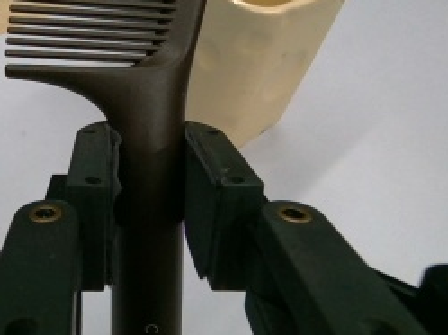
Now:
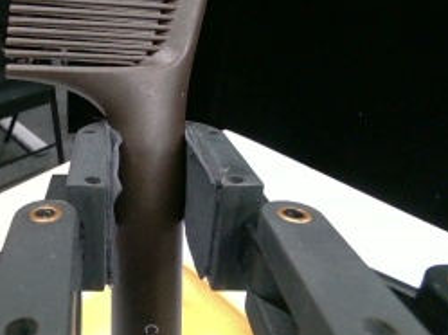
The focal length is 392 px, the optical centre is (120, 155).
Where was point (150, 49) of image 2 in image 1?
moved
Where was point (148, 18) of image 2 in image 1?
moved
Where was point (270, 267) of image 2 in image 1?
on the gripper
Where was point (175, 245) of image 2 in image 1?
on the gripper
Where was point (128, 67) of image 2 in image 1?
moved
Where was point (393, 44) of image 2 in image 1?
out of view
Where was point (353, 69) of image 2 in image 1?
out of view
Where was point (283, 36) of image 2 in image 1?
out of view
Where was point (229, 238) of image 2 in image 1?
on the gripper
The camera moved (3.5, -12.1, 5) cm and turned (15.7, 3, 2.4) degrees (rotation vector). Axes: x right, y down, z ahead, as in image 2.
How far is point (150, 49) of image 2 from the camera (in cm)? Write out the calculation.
Match in image 1: it moved, so can't triangulate
Depth by eye ≈ 9.9 cm
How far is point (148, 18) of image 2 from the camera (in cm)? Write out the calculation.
Match in image 1: it moved, so can't triangulate
Depth by eye ≈ 9.8 cm
